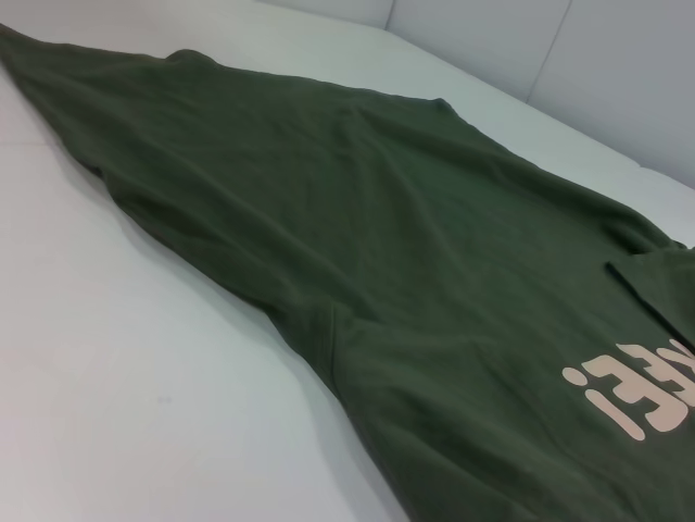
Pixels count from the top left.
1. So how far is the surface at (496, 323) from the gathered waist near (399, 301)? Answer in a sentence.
I can't tell, because I don't see any gathered waist.
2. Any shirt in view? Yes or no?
yes
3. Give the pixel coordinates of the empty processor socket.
I can't see the empty processor socket here.
